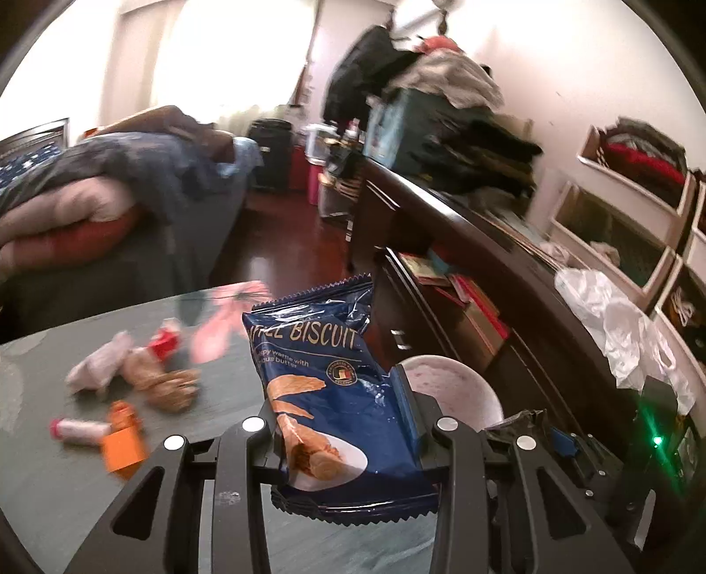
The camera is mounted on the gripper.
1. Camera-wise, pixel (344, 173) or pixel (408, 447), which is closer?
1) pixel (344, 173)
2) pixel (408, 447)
2
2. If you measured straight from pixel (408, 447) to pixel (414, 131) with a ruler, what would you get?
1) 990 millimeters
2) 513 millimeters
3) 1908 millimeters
1
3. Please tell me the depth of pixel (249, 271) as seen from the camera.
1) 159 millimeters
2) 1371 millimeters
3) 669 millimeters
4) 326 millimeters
2
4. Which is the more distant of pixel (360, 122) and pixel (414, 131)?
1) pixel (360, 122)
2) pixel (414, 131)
1
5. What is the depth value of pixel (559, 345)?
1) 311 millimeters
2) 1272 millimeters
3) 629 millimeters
1
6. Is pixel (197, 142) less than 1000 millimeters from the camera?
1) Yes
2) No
1
